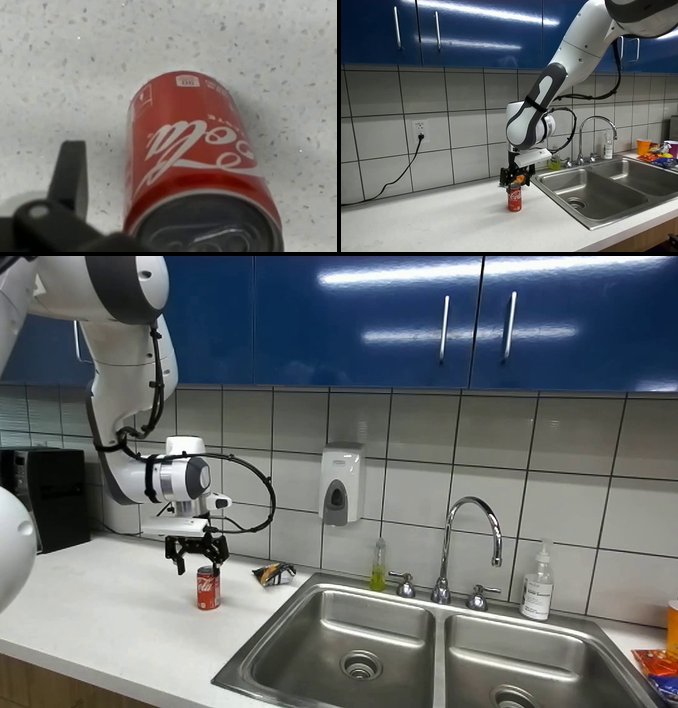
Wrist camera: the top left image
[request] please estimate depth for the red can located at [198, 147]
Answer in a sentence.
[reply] The camera is 189 mm from the red can located at [198, 147].
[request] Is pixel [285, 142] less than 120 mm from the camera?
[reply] no
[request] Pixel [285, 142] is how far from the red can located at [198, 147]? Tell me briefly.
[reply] 106 mm or so.
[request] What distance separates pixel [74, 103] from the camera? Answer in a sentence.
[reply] Its depth is about 264 mm.
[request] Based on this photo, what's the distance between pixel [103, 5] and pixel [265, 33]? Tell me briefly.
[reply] ~80 mm
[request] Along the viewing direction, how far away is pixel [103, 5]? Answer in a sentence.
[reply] The camera is 241 mm from pixel [103, 5].
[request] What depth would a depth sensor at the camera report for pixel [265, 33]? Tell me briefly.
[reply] Maybe 252 mm.
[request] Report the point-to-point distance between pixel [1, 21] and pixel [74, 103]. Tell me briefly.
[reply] 55 mm or so.
